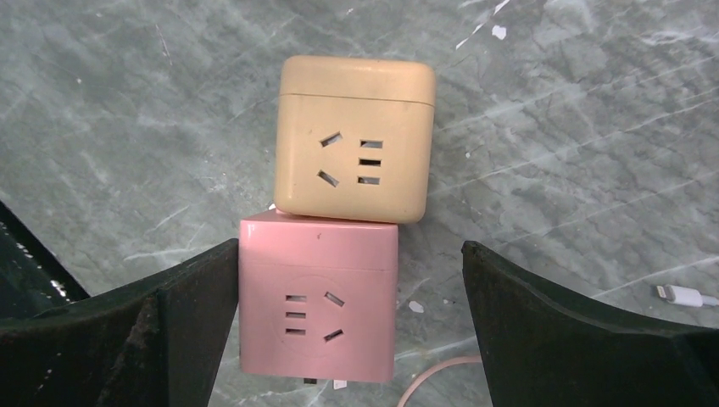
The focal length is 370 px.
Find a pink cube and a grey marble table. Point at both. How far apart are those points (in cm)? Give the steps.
Pink cube: pixel (318, 297), depth ≈ 13.3 cm
Grey marble table: pixel (127, 127), depth ≈ 19.4 cm
Gap across the image ≈ 13.2 cm
Depth gap = 19.4 - 13.3 = 6.1 cm
Straight-line distance = √(gap across the image² + depth gap²) = √(13.2² + 6.1²) = 14.5 cm
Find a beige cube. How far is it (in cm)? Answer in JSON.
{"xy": [353, 140], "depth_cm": 12.9}
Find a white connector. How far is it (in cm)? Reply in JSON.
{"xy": [682, 295], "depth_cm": 17.5}
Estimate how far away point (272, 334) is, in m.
0.136
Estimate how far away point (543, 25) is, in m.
0.175
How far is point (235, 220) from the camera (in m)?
0.195
